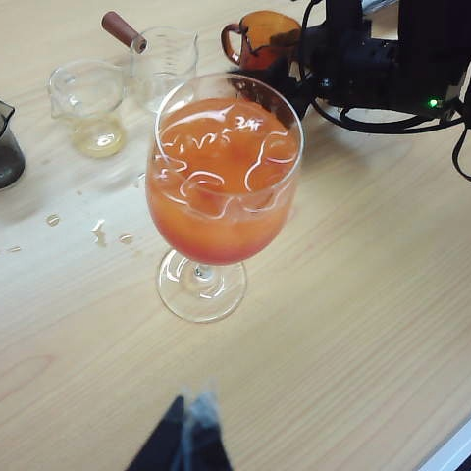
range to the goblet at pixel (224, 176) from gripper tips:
12.2cm
